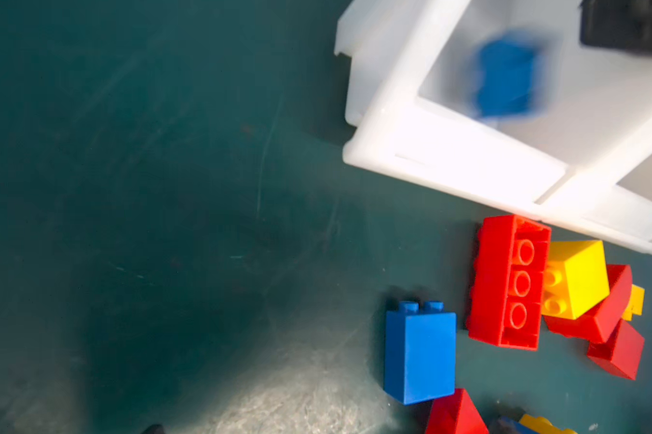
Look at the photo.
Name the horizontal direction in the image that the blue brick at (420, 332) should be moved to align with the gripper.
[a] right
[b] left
[b]
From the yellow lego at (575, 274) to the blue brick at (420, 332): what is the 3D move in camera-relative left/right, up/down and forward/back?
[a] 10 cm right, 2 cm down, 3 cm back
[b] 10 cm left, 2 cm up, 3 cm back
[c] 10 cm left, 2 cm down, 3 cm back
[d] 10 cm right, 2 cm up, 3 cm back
[c]
